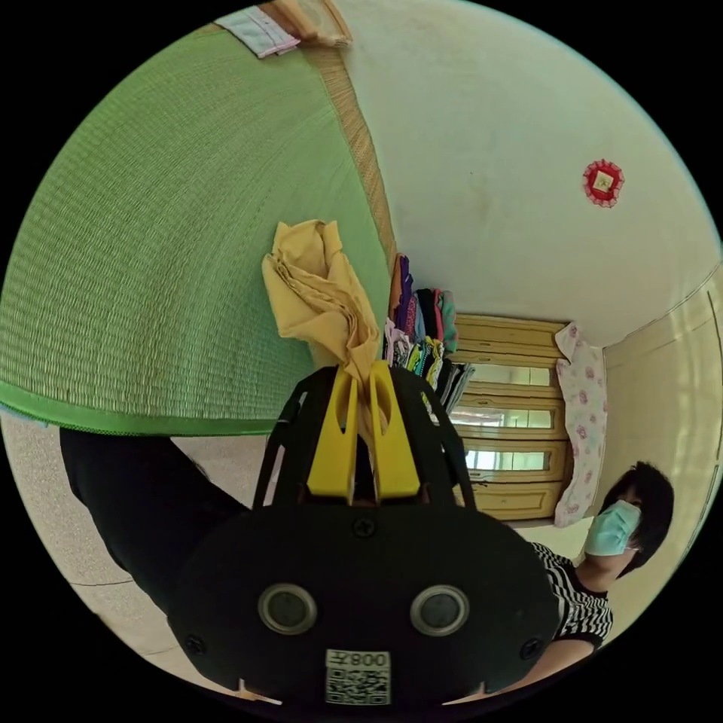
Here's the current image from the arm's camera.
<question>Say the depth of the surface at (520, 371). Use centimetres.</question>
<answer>The depth is 205.6 cm.</answer>
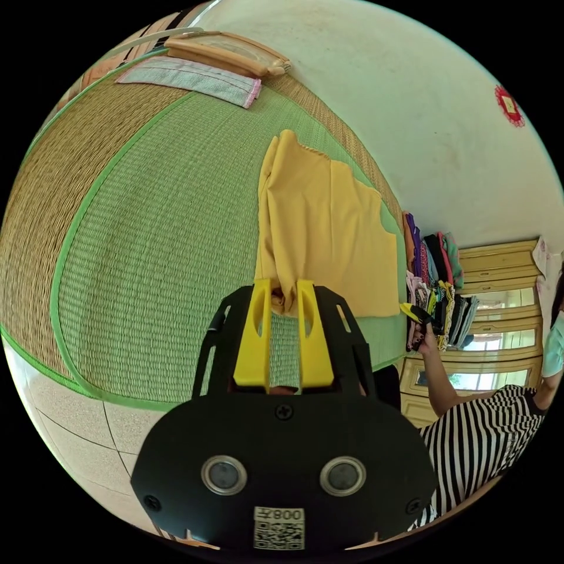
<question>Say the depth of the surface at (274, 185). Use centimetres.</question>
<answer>The depth is 28.7 cm.</answer>
